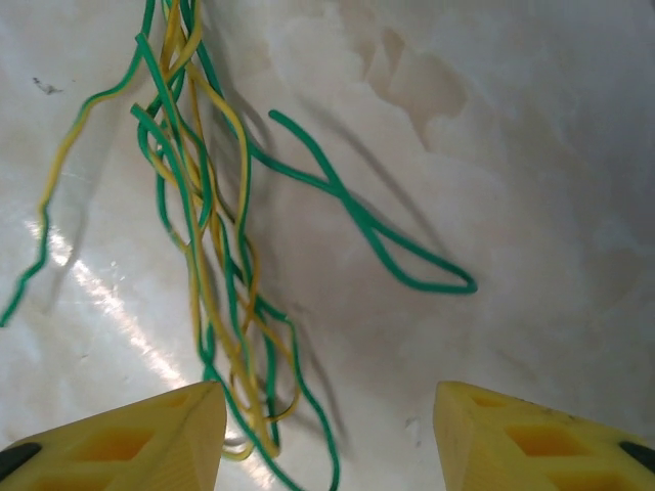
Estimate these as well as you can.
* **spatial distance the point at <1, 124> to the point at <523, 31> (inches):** 7.4
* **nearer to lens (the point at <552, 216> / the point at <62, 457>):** point at <62, 457>
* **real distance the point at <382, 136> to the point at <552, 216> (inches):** 2.8
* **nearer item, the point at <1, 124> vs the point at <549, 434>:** point at <549, 434>
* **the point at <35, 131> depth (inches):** 5.4
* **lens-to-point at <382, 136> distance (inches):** 5.7
